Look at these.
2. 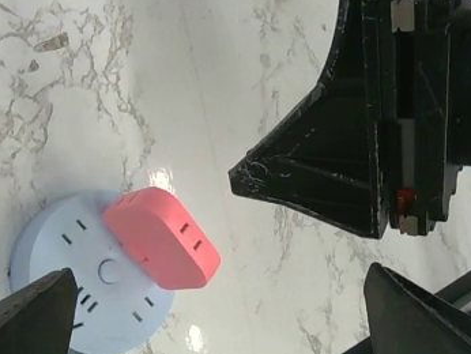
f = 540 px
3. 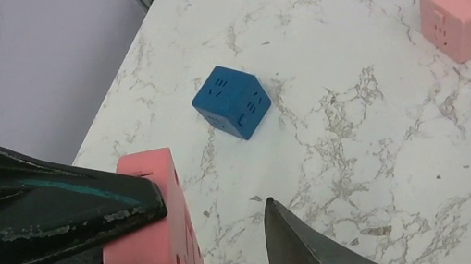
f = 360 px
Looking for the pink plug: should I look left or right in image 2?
Left.
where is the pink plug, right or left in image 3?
Right.
